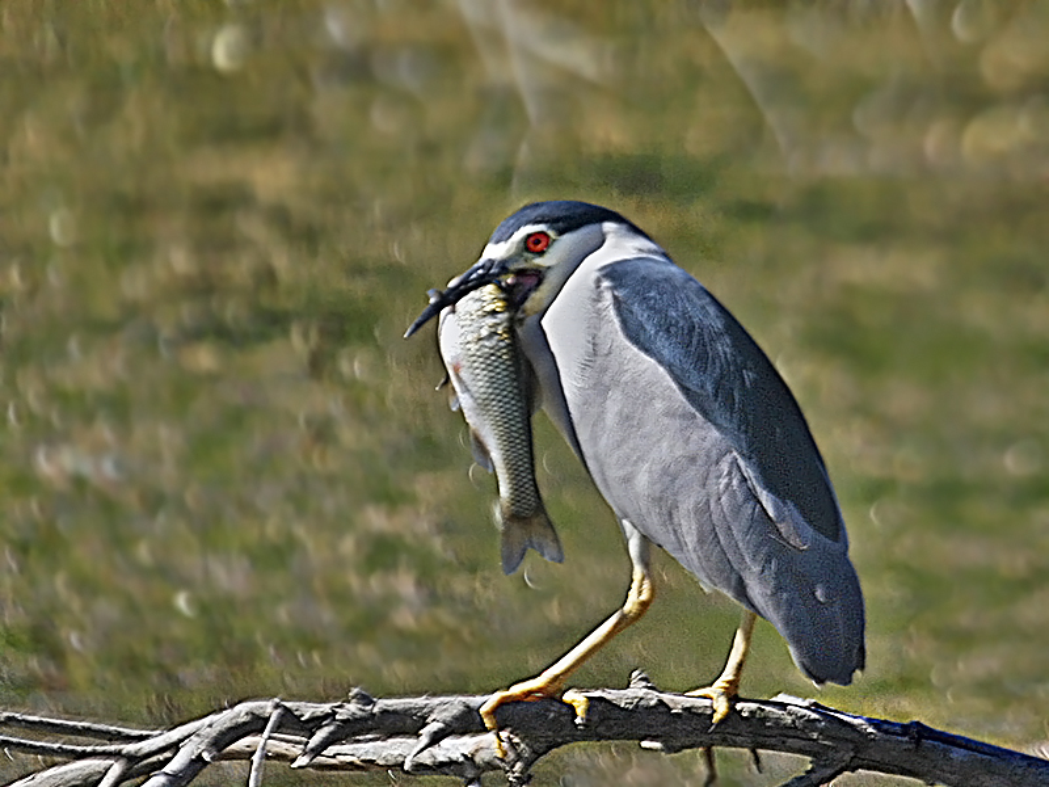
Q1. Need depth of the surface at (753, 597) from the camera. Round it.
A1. 1.7 metres

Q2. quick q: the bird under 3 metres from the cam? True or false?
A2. true

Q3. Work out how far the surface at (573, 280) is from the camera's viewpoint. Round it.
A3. 1.7 metres

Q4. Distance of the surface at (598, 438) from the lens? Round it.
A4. 1.7 metres

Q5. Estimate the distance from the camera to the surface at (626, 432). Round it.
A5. 1.7 metres

